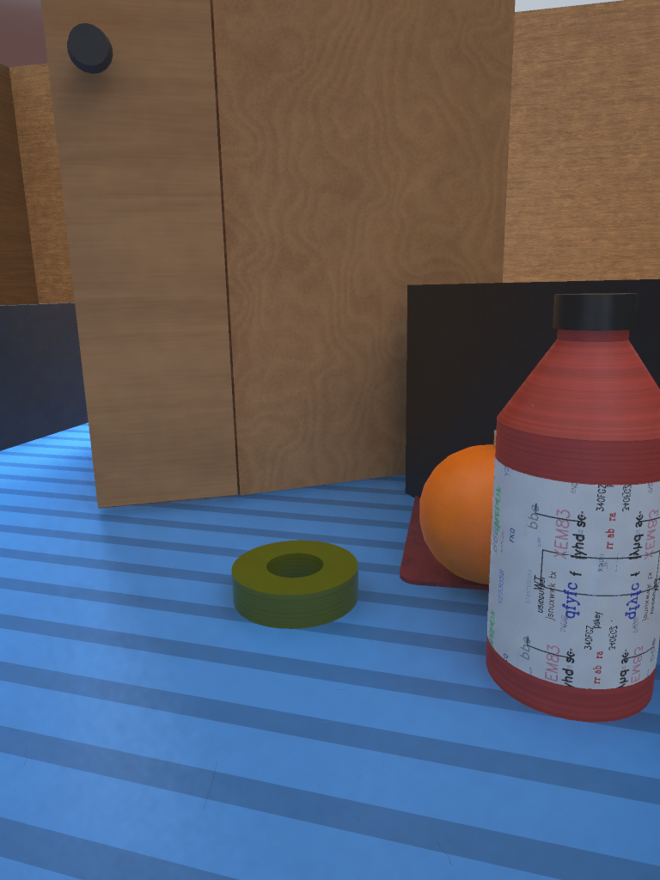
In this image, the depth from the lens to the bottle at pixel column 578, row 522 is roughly 23.0 centimetres.
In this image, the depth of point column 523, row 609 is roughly 25.0 centimetres.
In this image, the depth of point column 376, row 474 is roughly 56.0 centimetres.
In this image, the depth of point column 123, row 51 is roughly 42.3 centimetres.
